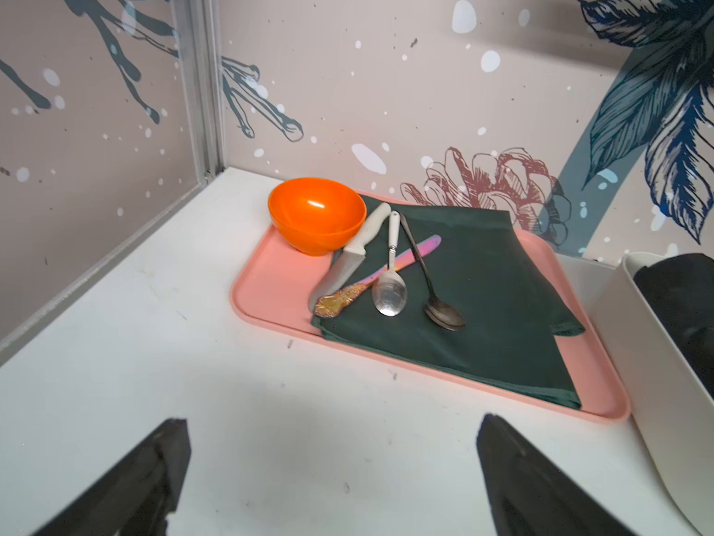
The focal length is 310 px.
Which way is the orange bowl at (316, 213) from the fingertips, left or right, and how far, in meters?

Left: 0.022 m

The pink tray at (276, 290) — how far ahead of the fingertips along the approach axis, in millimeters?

213 mm

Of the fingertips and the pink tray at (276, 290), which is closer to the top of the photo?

The pink tray at (276, 290)

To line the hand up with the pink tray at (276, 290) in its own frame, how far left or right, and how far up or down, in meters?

Left: 0.061 m / down: 0.090 m

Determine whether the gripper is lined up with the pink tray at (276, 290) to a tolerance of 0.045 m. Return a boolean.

False

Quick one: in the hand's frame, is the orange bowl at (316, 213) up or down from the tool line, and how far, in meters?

Down: 0.042 m

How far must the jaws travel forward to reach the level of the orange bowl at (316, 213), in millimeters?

299 mm

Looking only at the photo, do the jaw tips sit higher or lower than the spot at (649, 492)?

Higher

